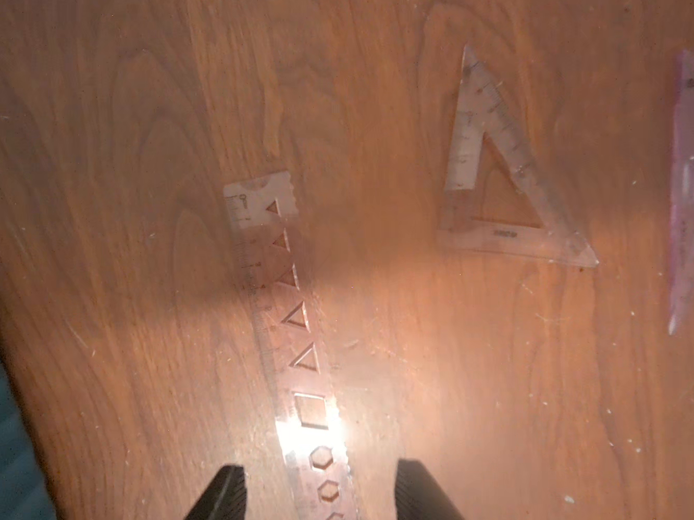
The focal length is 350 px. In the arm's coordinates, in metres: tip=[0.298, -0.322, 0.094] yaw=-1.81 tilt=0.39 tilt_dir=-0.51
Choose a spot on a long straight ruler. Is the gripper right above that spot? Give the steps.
Long straight ruler: at (296, 365)
Where the gripper would land: (308, 363)
Error right in the image ≈ -0.006 m
Error up in the image ≈ 0.000 m
Image right, in the arm's axes = (cos(yaw), sin(yaw)) = (cos(-1.81), sin(-1.81)) = (-0.237, -0.972)
Image up, in the arm's axes = (-sin(yaw), cos(yaw)) = (0.972, -0.237)
Move = error right · image right + error up · image up = -0.006 · (-0.237, -0.972) + 0.000 · (0.972, -0.237) = (0.001, 0.006) m
New position = tip + move = (0.298, -0.322) + (0.001, 0.006) = (0.299, -0.316) m
Length of the move = √(0.001² + 0.006²) = 0.006 m
Lined up (within 0.02 m)? 0.006 < 0.02, so yes
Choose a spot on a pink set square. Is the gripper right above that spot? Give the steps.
Pink set square: at (687, 172)
Where the gripper would land: (308, 363)
Error right in the image ≈ 0.194 m
Error up in the image ≈ 0.088 m
Image right, in the arm's axes = (cos(yaw), sin(yaw)) = (cos(-1.81), sin(-1.81)) = (-0.237, -0.972)
Image up, in the arm's axes = (-sin(yaw), cos(yaw)) = (0.972, -0.237)
Move = error right · image right + error up · image up = 0.194 · (-0.237, -0.972) + 0.088 · (0.972, -0.237) = (0.040, -0.209) m
New position = tip + move = (0.298, -0.322) + (0.040, -0.209) = (0.338, -0.531) m
Length of the move = √(0.040² + (-0.209)²) = 0.213 m
Lined up (within 0.02 m)? 0.213 ≥ 0.02, so no
